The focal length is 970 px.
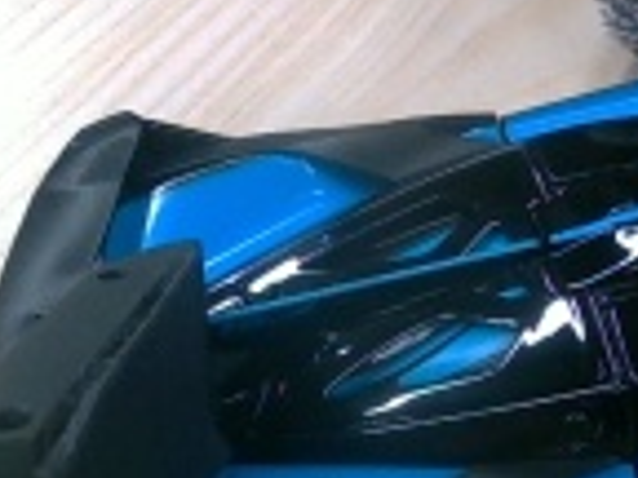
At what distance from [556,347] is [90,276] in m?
0.043

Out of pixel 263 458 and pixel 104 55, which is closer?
pixel 263 458

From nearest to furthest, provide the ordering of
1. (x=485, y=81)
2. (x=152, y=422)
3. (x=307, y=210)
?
(x=152, y=422), (x=307, y=210), (x=485, y=81)

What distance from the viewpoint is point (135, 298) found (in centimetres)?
8.3

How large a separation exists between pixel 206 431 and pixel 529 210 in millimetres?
40

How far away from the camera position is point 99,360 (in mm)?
74

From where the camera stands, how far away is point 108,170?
108 millimetres

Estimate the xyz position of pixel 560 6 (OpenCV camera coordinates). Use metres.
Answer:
(0.046, -0.044, 0.179)

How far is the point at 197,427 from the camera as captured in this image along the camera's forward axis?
0.289ft

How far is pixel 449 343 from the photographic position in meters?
0.091

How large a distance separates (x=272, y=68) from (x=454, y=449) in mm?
106

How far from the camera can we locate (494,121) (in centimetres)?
11.3

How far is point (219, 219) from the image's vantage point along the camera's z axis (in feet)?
0.343

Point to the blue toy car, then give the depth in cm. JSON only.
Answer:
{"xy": [604, 360], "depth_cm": 8.7}

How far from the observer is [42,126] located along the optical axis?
177mm

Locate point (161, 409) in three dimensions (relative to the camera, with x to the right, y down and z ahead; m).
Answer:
(-0.013, 0.014, 0.081)

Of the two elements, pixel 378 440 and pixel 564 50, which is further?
pixel 564 50

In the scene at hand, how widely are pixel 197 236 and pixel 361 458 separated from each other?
3.0cm
